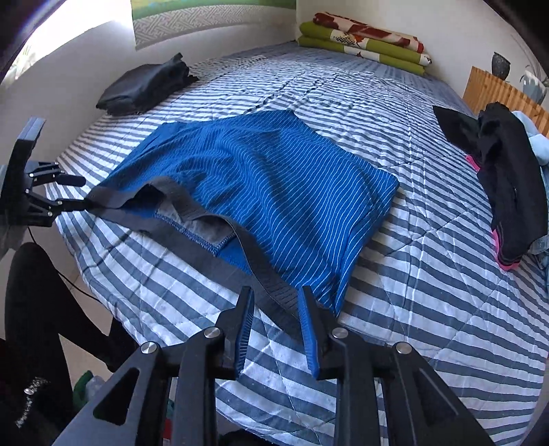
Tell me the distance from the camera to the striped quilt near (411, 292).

Its depth is about 15.3 cm.

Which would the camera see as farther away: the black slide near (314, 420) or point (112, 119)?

This image doesn't seem to have a black slide in it.

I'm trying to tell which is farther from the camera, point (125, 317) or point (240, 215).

Point (240, 215) is farther.

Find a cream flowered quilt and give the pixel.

I can't see the cream flowered quilt here.

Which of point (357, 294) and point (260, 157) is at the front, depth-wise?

Point (357, 294) is closer.

